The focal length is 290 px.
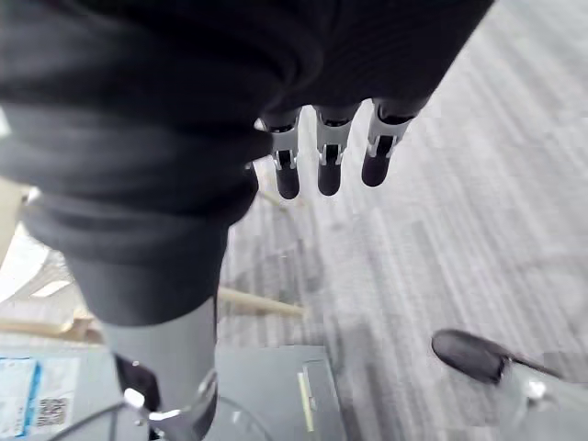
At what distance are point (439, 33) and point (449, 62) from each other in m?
0.02

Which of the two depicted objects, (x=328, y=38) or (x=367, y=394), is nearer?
(x=328, y=38)

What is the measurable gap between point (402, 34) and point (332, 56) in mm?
17

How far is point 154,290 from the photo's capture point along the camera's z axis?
0.218ft

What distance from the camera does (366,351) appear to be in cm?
68.9

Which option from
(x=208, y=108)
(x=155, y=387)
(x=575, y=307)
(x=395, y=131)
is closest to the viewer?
(x=208, y=108)

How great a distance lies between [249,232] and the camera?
1011 mm

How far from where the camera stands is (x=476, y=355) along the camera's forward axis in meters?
0.55

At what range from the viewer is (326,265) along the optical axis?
82.6 cm

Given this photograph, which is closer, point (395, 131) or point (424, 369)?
point (395, 131)

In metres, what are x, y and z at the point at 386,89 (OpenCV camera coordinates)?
(0.033, -0.045, 0.089)

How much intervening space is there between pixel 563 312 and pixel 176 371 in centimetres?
73.9

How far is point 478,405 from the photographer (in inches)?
22.21

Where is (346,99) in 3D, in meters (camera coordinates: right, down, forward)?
(0.021, -0.042, 0.091)

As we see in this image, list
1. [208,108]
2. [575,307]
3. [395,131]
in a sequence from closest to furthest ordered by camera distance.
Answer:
[208,108]
[395,131]
[575,307]

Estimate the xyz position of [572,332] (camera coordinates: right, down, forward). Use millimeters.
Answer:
(541, 181, 530)

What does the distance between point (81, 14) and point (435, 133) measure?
91.9 centimetres

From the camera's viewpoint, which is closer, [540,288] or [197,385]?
[197,385]

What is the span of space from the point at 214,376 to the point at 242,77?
95 mm

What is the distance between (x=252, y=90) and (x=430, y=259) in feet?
2.42

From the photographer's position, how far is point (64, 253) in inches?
2.33

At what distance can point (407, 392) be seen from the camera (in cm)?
61.9

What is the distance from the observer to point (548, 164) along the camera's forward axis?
65.3 centimetres
